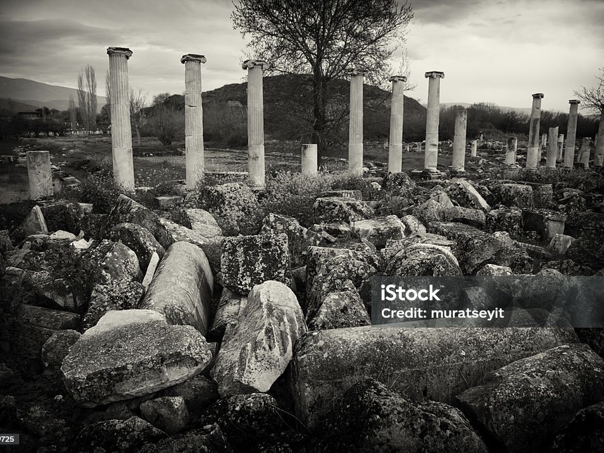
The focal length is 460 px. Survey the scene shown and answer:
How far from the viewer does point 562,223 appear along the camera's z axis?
882cm

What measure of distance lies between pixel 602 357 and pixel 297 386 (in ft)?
9.14

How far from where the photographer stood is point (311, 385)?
12.7 ft

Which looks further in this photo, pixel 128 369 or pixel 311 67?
pixel 311 67

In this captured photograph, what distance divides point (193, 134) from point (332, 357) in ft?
42.1

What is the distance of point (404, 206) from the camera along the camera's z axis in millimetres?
10735

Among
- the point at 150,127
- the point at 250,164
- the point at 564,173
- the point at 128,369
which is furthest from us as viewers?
the point at 150,127

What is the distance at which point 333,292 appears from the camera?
17.2ft

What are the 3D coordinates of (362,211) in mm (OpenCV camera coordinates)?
(1244, -298, 9398)

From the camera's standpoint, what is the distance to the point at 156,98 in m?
78.6

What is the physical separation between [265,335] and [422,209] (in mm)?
6186

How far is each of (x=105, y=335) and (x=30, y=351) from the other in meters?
1.15

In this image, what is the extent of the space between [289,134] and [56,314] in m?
18.1

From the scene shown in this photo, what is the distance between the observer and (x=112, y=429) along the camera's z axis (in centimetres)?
335

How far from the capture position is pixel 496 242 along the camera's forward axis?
6.83 meters

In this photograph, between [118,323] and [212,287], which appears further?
[212,287]

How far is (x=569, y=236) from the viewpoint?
8064mm

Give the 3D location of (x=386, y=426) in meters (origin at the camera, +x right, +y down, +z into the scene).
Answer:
(0.55, 1.31, 3.01)

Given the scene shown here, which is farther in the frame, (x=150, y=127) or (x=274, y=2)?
(x=150, y=127)

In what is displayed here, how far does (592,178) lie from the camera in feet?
50.7

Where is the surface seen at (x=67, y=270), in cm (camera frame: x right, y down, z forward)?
(-292, 55, 576)

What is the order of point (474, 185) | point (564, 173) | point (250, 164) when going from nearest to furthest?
point (474, 185) → point (250, 164) → point (564, 173)

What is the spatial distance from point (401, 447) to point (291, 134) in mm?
20306
